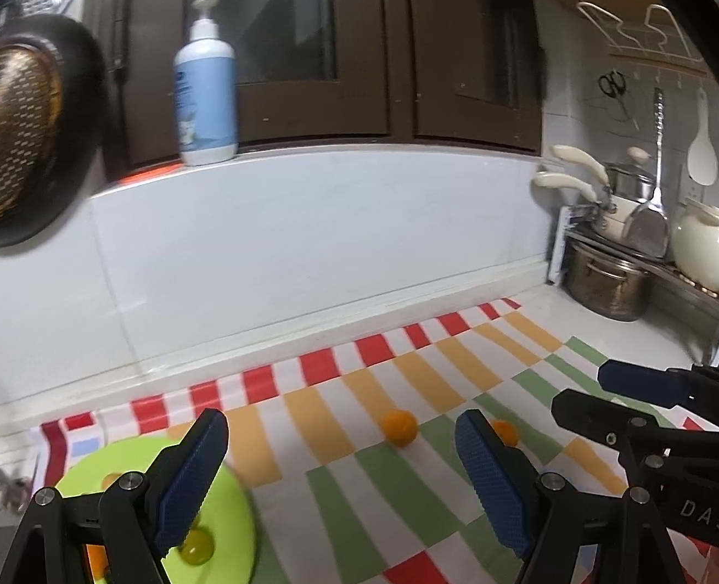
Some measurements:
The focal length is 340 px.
Along the camera's viewing axis, the point at (x=422, y=574) is 17.3 cm out.
Along the camera's viewing axis, the point at (x=95, y=524) is 4.6 cm out.
Along the camera's viewing axis, the point at (x=129, y=168) is 28.8 cm out.
Along the camera's viewing axis, the point at (x=504, y=232) is 52.6 cm out.
Along the camera's viewing axis, the point at (x=489, y=344) is 43.7 cm out.
Along the camera's viewing axis, the point at (x=192, y=71) is 23.8 cm out.
The camera sees the point at (x=569, y=97) at a depth of 50.0 cm.
Taking depth into account, the point at (x=129, y=168) and the point at (x=569, y=97) are 75.3 cm apart.
